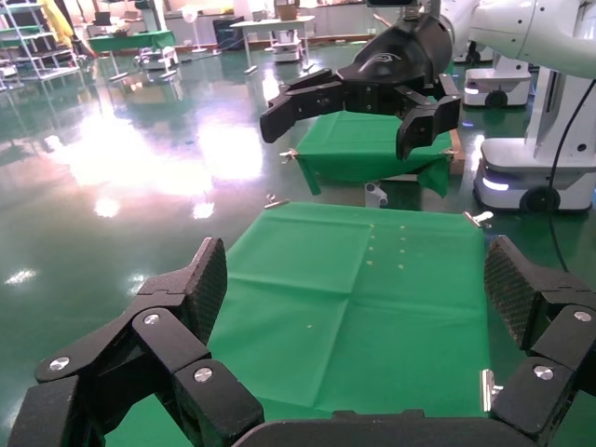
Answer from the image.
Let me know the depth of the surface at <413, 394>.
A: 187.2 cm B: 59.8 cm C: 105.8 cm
B
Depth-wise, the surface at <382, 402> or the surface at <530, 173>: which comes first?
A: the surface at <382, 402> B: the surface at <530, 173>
A
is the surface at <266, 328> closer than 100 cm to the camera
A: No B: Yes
B
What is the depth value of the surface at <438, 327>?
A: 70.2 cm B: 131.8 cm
A
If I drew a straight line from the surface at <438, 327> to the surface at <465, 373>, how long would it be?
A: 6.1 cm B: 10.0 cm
B
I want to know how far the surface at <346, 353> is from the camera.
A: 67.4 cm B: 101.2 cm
A
